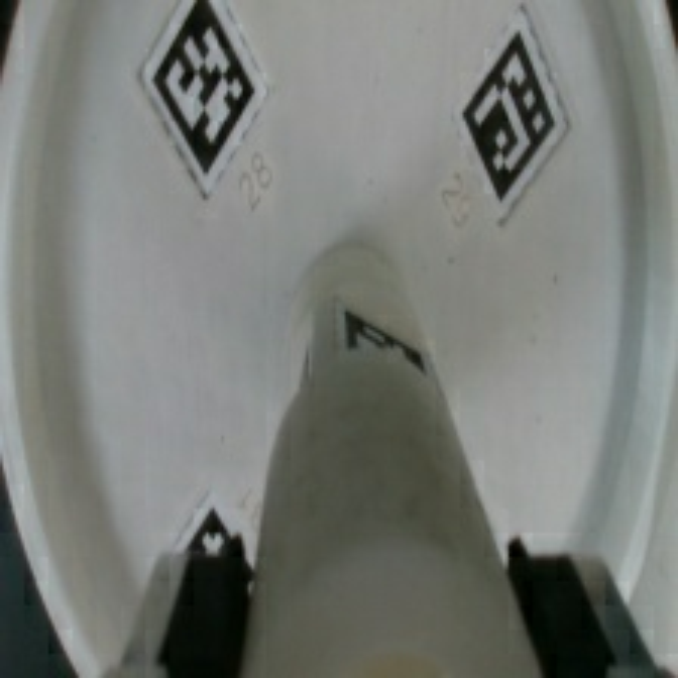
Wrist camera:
**Question:** The surface at 470,267 is how far from the camera? Tell me briefly.
**Answer:** I'd estimate 5.8 inches.

**Question:** What's the distance to the surface at 476,283 from the camera position? Tell me briefly.
**Answer:** Approximately 5.9 inches.

**Question:** depth of the surface at 246,488
Tell me briefly.
**Answer:** Estimated at 6.1 inches.

